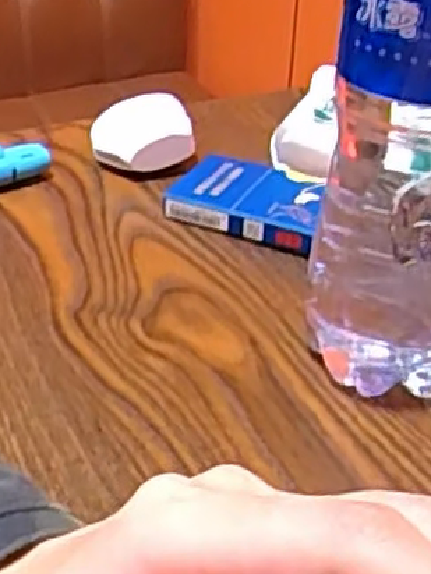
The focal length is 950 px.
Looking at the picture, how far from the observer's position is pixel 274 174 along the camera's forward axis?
1.592ft

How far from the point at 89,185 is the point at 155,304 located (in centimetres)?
11.5

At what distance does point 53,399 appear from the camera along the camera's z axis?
0.359 metres

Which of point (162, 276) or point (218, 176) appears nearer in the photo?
point (162, 276)

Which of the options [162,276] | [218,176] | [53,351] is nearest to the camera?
[53,351]

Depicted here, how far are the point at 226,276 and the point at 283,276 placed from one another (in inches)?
1.00

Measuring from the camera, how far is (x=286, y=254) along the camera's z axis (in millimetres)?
447

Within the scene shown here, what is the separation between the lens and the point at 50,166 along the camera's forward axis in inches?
19.83

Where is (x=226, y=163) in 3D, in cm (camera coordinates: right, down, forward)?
(0.6, -6.4, 49.0)

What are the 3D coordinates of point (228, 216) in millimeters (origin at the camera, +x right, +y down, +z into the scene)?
(6, -34, 456)

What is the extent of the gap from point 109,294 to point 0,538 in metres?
0.193

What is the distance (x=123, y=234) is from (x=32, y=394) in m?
0.118

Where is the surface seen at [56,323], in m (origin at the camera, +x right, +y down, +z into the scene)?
(-0.066, 0.015, 0.397)

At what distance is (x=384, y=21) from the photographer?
0.950ft

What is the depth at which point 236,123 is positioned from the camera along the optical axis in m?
0.578

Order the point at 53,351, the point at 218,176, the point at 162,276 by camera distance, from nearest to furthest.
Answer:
the point at 53,351 < the point at 162,276 < the point at 218,176

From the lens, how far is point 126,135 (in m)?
0.502

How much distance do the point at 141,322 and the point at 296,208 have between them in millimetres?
103

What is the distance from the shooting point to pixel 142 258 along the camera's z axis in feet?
1.441

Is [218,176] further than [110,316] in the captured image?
Yes

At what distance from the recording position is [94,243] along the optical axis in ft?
1.457

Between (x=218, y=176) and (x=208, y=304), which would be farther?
(x=218, y=176)

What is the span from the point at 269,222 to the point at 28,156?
134 mm
